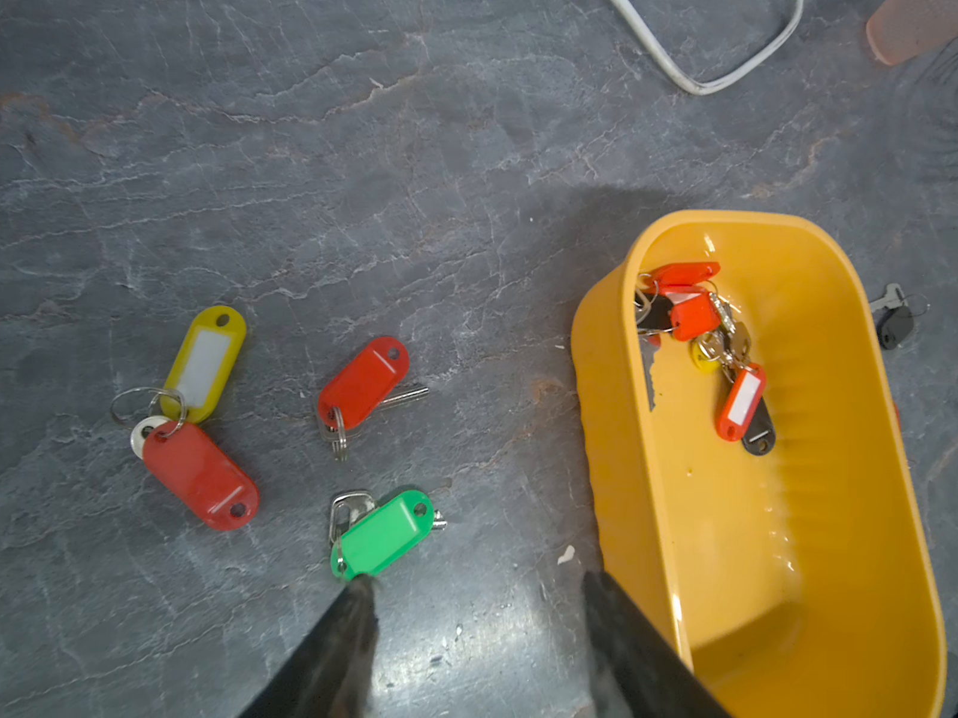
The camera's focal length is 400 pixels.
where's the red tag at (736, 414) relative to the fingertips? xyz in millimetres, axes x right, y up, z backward 161, 20, -156
